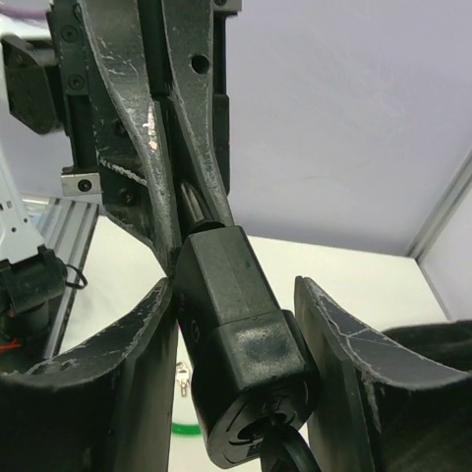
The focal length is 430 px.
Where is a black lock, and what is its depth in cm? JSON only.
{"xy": [255, 368], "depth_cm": 9.0}
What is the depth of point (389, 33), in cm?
68.1
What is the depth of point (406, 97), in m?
0.755
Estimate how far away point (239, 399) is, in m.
0.088
